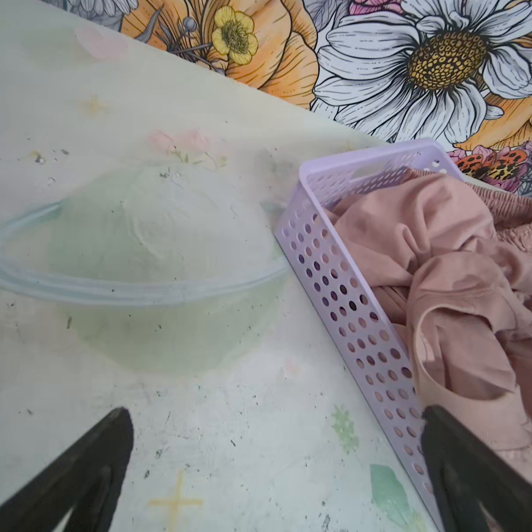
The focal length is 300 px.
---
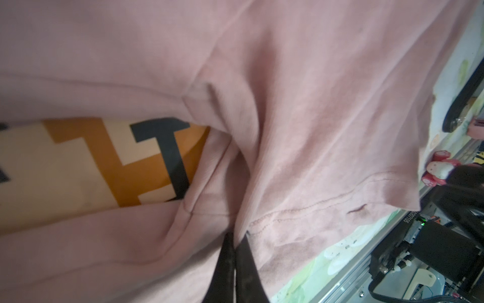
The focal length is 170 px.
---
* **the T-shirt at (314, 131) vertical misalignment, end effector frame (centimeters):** up 5.7
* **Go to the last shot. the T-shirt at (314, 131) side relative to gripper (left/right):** right
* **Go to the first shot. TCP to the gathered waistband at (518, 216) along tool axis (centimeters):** 23.4
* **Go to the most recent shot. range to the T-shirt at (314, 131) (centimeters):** 8.1
